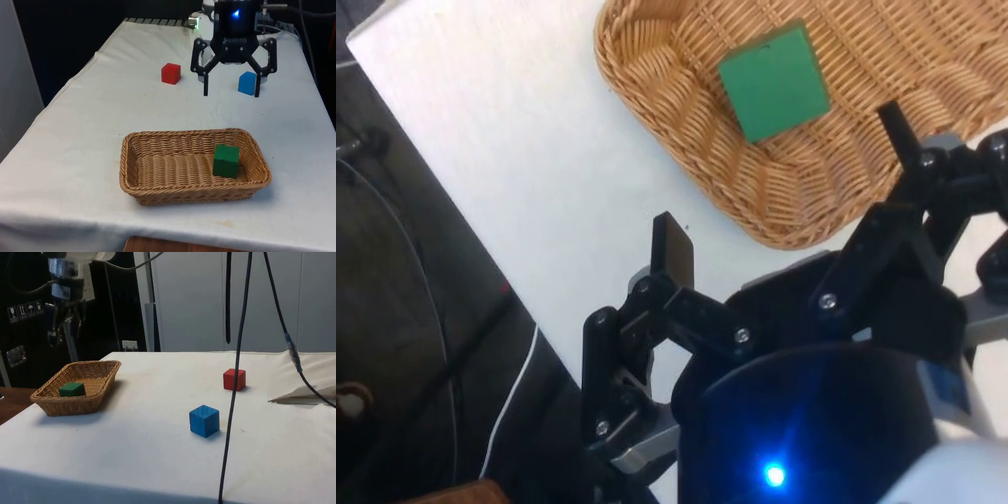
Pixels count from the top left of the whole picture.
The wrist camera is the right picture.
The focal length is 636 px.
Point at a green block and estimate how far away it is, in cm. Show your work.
Location: (774, 82)
Opposite edges: (729, 102), (816, 65)
Size in the image = sqrt((816 - 729)**2 + (102 - 65)**2) = 95 px
True size ~ 5.2 cm
Distance = focal length * true size / size in the image = 636 * 5.2 / 95 = 34.8 cm
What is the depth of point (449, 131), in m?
0.49
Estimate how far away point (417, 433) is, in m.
1.44
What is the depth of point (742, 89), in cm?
36.6
